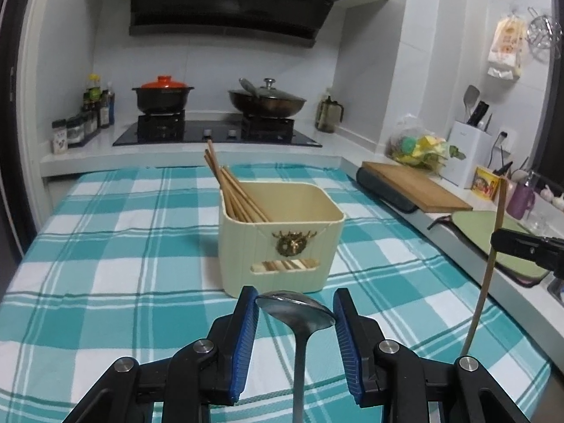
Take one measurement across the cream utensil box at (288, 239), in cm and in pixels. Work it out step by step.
Real size ≈ 15.5 cm
Edges: (219, 239), (339, 239)
Size in the image = 339 - 219 = 120 px
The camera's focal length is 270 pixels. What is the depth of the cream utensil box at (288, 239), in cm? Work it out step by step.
Depth = focal length * real size / size in the image = 270 * 15.5 / 120 = 34.9 cm
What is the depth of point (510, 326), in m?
0.35
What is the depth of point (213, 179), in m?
0.70
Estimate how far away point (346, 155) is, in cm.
92.7
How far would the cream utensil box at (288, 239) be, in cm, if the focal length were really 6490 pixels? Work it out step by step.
Depth = focal length * real size / size in the image = 6490 * 15.5 / 120 = 838.3 cm
